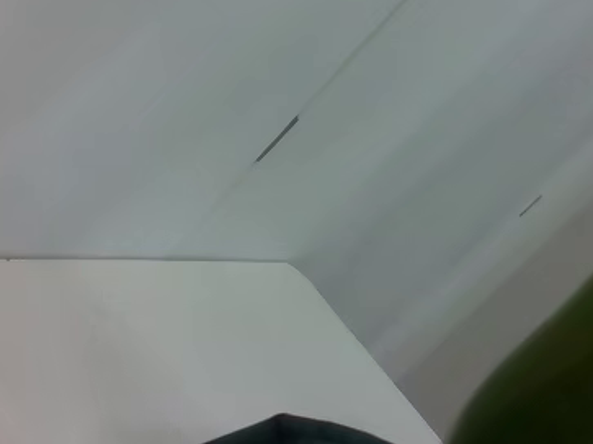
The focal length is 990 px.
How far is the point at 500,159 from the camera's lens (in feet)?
3.60

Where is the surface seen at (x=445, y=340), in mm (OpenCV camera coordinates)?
(262, 209, 1746)

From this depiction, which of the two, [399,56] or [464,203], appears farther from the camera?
[464,203]

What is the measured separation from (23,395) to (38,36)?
0.616 ft

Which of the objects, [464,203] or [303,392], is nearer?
[303,392]

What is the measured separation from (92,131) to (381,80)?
0.26m

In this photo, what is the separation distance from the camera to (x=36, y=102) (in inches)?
19.35

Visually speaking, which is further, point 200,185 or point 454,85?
point 454,85

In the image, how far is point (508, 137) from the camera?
3.440 ft

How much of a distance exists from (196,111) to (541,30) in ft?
1.27

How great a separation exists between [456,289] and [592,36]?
0.60 m

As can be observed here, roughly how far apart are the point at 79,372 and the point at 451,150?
50.3cm

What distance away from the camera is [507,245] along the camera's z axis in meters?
1.48

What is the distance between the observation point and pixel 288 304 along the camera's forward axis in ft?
2.82

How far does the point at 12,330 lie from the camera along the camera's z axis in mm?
553

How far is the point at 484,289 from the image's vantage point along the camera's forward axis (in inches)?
64.35

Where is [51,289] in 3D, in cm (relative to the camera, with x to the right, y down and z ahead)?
(-14.8, 4.1, 61.1)

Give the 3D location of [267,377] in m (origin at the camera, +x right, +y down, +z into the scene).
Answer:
(-0.022, 0.115, 0.733)

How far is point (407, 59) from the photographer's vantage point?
727mm

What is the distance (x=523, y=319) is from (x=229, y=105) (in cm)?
119.4

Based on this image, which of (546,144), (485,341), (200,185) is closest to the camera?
(200,185)

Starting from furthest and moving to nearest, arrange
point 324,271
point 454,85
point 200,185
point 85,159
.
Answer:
point 324,271 → point 454,85 → point 200,185 → point 85,159

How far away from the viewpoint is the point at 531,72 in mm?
929
